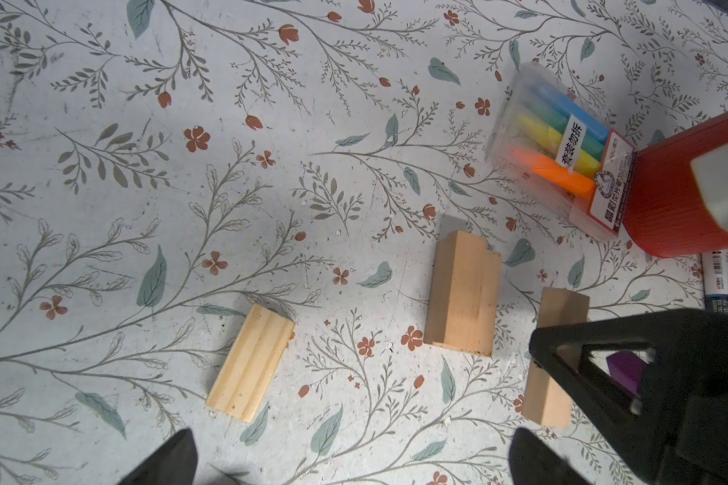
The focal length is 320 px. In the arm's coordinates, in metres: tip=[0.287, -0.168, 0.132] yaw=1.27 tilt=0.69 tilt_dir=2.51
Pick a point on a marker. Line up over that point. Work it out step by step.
Marker: at (716, 281)
Spot straight below the gripper: (301, 385)
Error right in the picture ≈ 0.407 m
Error up in the picture ≈ 0.077 m
Picture right, in the arm's axes = (cos(yaw), sin(yaw)) = (cos(1.27), sin(1.27)) = (0.296, 0.955)
Picture up, in the arm's axes = (-sin(yaw), cos(yaw)) = (-0.955, 0.296)
Move = error right × picture right + error up × picture up = 0.407 × (0.296, 0.955) + 0.077 × (-0.955, 0.296) = (0.047, 0.411) m
Goal = tip + move = (0.287, -0.168) + (0.047, 0.411) = (0.334, 0.243) m
Length of the move = √(0.047² + 0.411²) = 0.414 m
Lined up before moving (within 0.02 m)? 0.414 ≥ 0.02, so no
